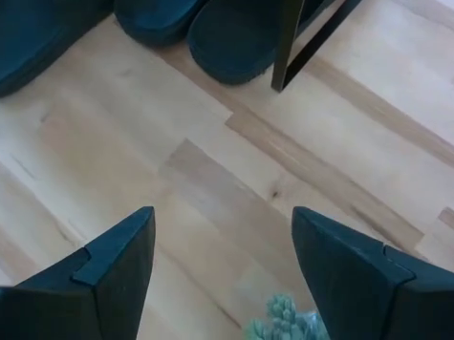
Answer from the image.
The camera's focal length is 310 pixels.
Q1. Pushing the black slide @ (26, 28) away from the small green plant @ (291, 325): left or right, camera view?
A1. Left.

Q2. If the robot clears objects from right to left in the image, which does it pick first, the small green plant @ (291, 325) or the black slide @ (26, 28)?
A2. The small green plant.

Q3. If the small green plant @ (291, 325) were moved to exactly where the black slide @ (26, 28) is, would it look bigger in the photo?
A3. No.

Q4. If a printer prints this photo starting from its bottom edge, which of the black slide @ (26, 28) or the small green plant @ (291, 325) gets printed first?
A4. The small green plant.

